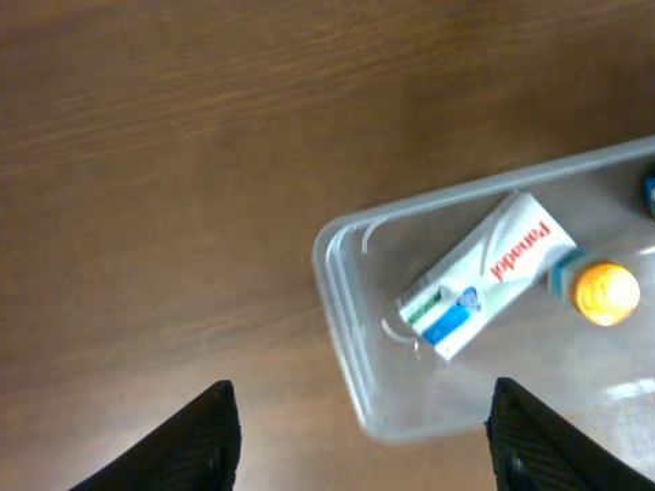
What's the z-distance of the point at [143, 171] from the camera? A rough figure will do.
I'd say 35 cm.
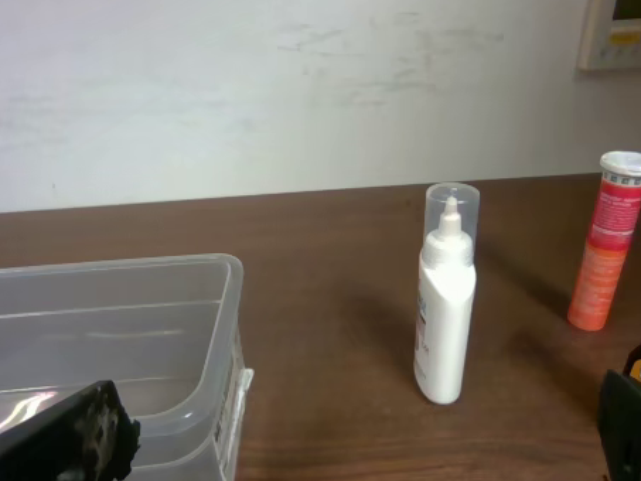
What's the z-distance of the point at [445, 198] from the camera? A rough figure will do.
I'd say 26 cm.
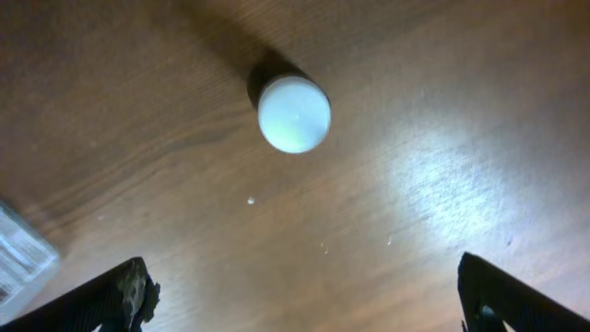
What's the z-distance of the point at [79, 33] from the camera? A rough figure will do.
I'd say 21 cm.
